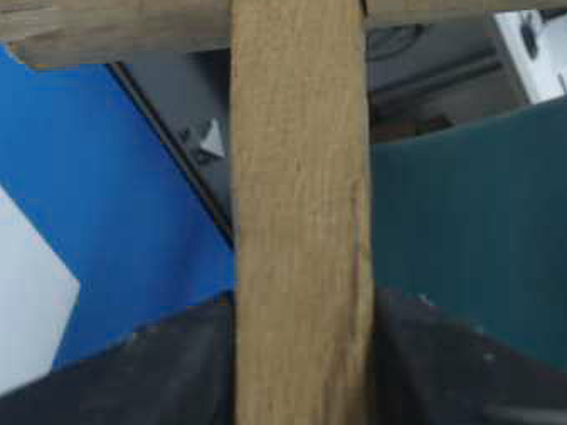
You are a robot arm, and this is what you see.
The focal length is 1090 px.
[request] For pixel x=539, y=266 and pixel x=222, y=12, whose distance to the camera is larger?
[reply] Pixel x=539, y=266 is more distant.
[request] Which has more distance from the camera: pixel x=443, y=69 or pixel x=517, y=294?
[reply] It's pixel x=443, y=69.
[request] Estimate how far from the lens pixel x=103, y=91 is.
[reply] It's roughly 24.4 inches from the lens.
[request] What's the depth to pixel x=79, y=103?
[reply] I'd say 23.3 inches.
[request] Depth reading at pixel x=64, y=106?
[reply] 22.6 inches.
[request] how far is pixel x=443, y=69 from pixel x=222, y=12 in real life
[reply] About 84.0 inches, straight-line.
